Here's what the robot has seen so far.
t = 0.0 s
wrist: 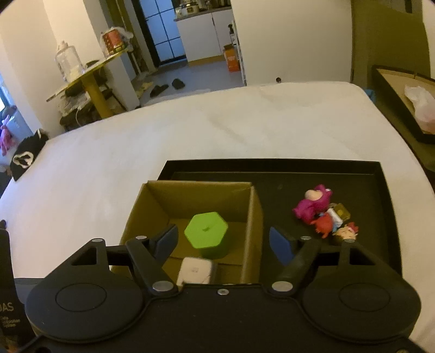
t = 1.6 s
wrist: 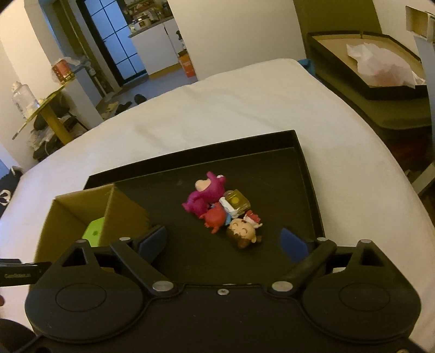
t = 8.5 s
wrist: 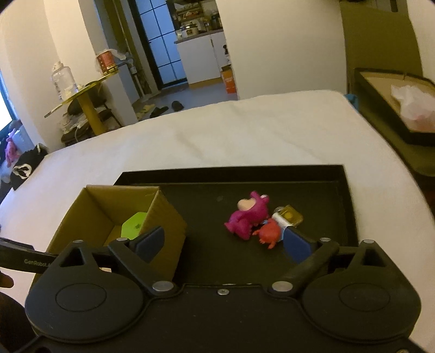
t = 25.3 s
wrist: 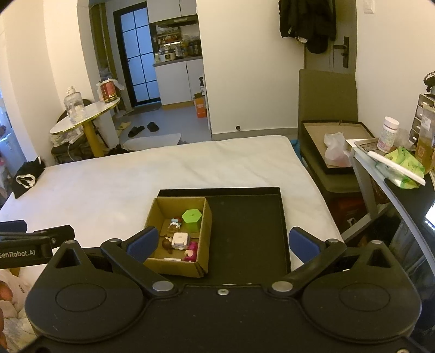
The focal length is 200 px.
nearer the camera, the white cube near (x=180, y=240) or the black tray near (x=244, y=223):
white cube
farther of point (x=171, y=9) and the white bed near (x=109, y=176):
point (x=171, y=9)
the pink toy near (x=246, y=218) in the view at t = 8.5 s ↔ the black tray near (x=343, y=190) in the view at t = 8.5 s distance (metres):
0.14
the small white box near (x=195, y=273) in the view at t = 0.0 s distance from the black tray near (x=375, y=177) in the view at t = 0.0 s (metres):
0.33
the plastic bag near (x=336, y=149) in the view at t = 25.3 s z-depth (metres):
0.73
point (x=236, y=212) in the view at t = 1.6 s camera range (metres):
0.23
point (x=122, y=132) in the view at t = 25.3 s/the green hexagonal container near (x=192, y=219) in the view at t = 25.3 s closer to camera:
green hexagonal container near (x=192, y=219) in the view at t = 25.3 s
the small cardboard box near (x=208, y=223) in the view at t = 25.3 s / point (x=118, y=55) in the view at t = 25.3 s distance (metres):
3.38
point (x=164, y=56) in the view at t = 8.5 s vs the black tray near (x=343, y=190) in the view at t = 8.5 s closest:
black tray near (x=343, y=190) in the view at t = 8.5 s
